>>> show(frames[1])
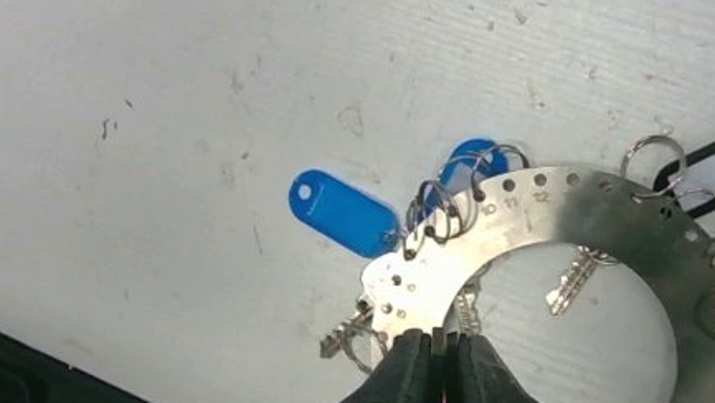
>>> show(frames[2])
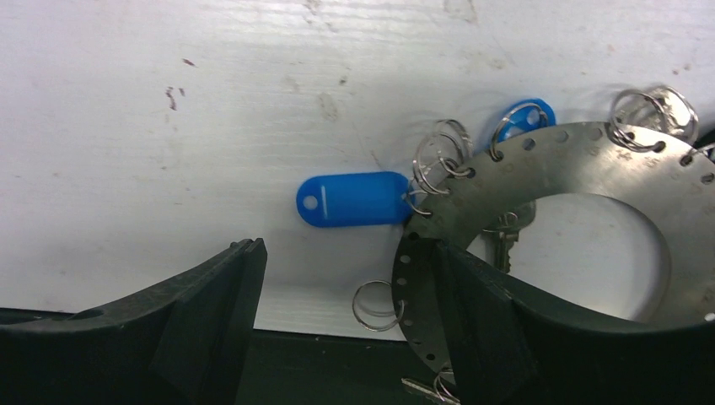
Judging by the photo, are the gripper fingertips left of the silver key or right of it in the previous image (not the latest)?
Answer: left
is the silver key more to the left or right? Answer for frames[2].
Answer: right
